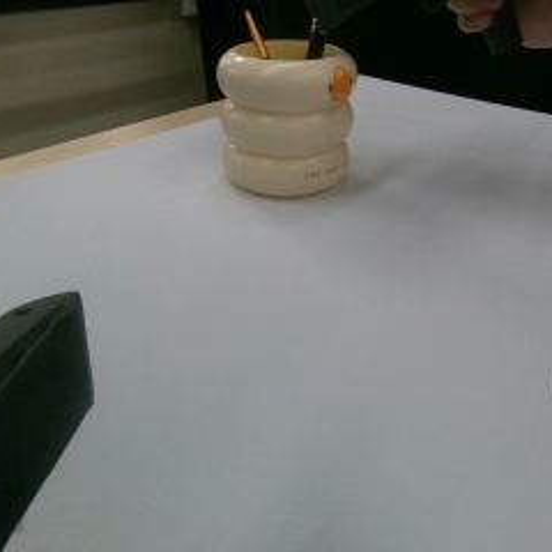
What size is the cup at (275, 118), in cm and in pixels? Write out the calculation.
True span ≈ 9.9 cm
Opposite edges: (219, 118), (353, 118)
Apparent span = 353 - 219 = 134 px
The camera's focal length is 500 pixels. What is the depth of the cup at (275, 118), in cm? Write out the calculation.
Distance = focal length * true span / apparent span = 500 * 9.9 / 134 = 36.9 cm
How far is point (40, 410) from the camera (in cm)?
7.6
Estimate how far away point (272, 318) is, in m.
0.266
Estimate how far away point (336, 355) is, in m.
0.243
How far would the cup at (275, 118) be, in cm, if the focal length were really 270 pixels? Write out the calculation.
Distance = focal length * true span / apparent span = 270 * 9.9 / 134 = 19.9 cm
